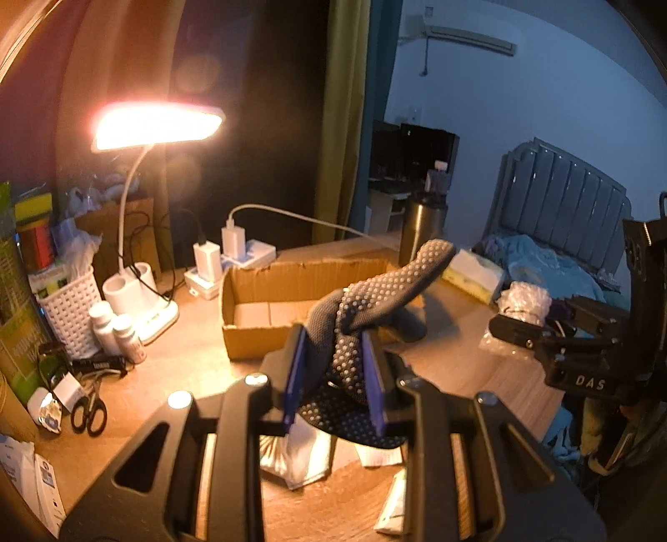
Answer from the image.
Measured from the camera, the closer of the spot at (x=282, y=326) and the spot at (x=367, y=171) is the spot at (x=282, y=326).
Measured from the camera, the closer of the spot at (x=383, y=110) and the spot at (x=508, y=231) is the spot at (x=383, y=110).
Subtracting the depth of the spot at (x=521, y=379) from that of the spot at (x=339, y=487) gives -11.1 centimeters.
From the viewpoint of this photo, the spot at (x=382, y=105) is 141.3 centimeters away.
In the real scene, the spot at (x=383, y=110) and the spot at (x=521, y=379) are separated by 168.4 centimeters, point to point.
